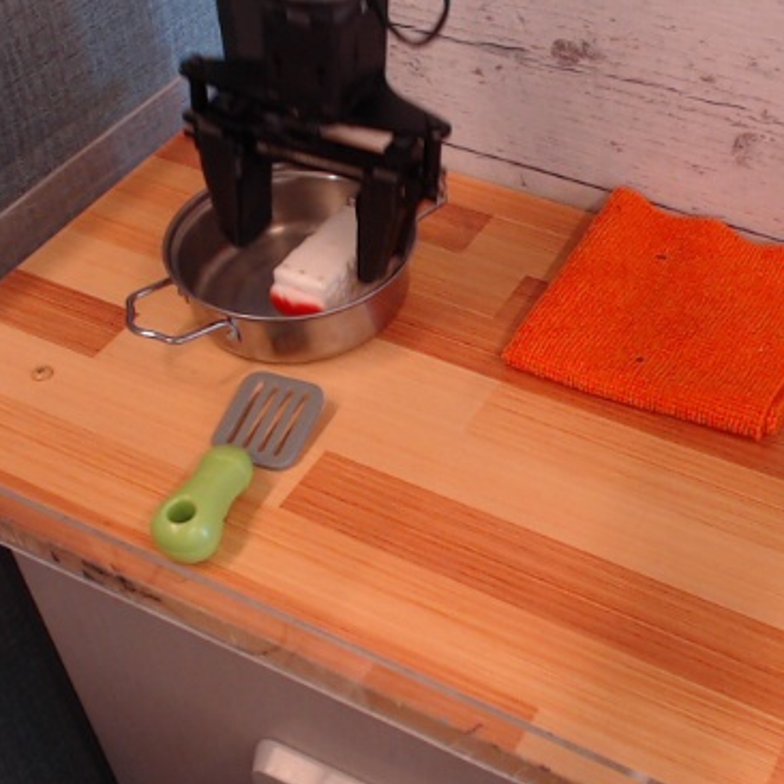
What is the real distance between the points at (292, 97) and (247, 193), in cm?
5.4
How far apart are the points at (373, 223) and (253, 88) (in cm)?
6.2
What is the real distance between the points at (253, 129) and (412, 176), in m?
0.062
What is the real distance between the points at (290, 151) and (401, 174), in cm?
4.7
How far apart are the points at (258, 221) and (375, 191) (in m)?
0.070
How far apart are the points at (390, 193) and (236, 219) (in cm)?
6.8
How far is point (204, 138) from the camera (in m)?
0.467
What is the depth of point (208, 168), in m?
0.475
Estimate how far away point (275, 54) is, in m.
0.440
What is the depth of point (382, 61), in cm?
47.5
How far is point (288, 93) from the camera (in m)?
0.448
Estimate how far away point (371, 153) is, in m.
0.467
